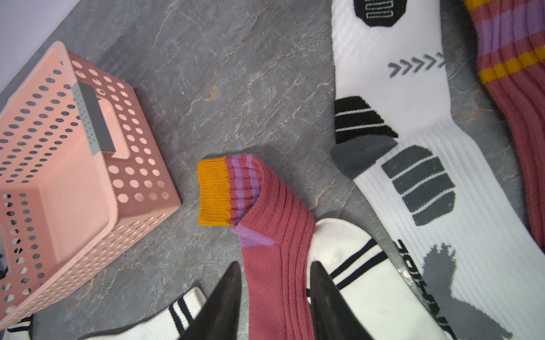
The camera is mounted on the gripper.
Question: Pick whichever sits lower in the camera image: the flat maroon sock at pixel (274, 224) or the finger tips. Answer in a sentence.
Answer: In the camera image, the finger tips appear lower than the flat maroon sock at pixel (274, 224).

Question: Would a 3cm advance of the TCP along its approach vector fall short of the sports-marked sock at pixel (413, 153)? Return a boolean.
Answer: True

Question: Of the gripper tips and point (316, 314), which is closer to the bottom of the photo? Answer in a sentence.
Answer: Point (316, 314) is nearer the bottom of the photo than the gripper tips.

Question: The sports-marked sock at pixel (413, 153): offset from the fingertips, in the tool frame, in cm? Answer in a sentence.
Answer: Measured from the fingertips in the end effector's frame, the sports-marked sock at pixel (413, 153) lies 11.0cm to the right, 2.7cm up and 7.9cm forward.

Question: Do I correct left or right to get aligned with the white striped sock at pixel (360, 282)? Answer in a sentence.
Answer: With the gripper as reference, the white striped sock at pixel (360, 282) sits to the right.

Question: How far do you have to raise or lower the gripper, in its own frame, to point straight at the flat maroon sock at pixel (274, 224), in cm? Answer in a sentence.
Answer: In the gripper's own frame, the vertical correction needed to align with the flat maroon sock at pixel (274, 224) is 3.7cm down.

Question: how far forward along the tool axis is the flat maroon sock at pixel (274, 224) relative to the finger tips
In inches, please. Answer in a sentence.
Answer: Projected onto the approach axis, the distance from the fingertips to the flat maroon sock at pixel (274, 224) comes to 2.9in.

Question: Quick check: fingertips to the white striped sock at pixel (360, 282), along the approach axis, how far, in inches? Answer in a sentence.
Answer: The remaining forward travel before the fingers are even with the white striped sock at pixel (360, 282) is 1.9in.

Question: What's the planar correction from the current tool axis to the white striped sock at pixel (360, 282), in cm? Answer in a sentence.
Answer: In the end effector's frame, pointing the fingers straight at the white striped sock at pixel (360, 282) calls for a shift of 7.7cm to the right and 7.8cm down.

